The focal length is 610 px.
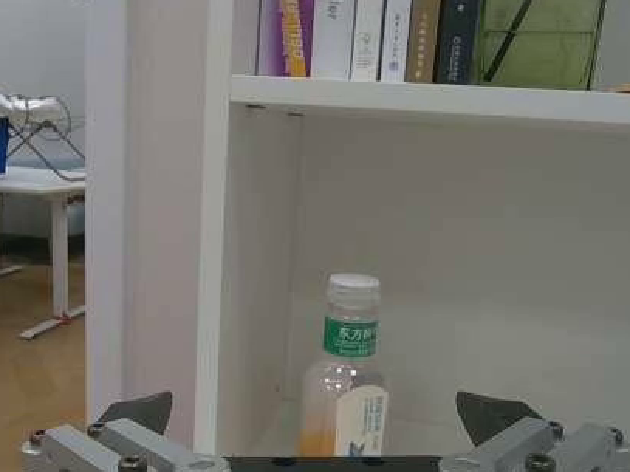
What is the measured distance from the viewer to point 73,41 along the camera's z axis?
206.94 inches

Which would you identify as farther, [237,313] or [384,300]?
[384,300]

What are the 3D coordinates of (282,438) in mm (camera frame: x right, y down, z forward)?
(-34, 211, 621)

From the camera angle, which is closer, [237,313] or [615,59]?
[237,313]

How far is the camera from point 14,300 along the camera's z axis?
340.1 centimetres

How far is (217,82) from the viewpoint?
1.390ft

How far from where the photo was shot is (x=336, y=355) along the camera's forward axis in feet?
1.49

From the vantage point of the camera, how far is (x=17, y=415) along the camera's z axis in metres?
2.10

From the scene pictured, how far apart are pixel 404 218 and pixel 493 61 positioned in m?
0.20

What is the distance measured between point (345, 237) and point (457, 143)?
151 mm

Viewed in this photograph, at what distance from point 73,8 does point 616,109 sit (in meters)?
5.70

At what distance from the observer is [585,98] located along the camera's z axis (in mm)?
386

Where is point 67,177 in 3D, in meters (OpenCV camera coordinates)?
(-1.346, -0.319, 3.249)

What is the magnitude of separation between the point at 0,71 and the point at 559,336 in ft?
15.85

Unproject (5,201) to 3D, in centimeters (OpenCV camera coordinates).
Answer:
(-223.5, -24.6, 427.8)

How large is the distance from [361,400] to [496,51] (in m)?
0.29

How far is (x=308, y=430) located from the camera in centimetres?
47.1

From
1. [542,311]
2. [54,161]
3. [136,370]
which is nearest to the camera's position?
[542,311]

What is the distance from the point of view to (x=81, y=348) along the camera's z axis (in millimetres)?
2780

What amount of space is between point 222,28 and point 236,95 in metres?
0.04

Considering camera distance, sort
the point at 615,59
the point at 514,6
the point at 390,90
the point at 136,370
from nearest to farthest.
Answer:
the point at 390,90, the point at 514,6, the point at 615,59, the point at 136,370

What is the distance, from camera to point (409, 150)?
0.64 meters

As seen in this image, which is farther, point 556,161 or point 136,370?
point 136,370
